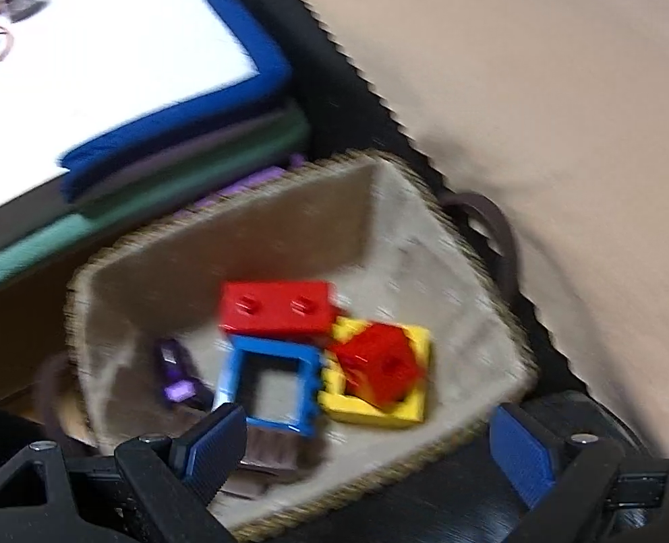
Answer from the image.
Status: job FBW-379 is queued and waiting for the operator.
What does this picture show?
It shows a beige fabric-lined basket with a few colourful plastic toy pieces inside, viewed from above by a gripper-mounted camera.

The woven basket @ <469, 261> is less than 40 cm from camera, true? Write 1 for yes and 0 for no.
1

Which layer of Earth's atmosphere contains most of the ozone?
The stratosphere

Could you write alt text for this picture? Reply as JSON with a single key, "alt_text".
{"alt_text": "A fabric-lined basket holding colourful plastic toy pieces, seen from above between two gripper fingers with blue pads"}

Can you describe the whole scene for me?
A beige fabric-lined basket with a braided rim and dark handles holds red, blue, yellow and purple plastic pieces. A stack of folded or layered items with a blue edge sits at the upper left, and a tan surface with a jagged-edged border fills the right side. Two black gripper fingers with blue pads reach in from the bottom.

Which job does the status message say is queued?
FBW-379

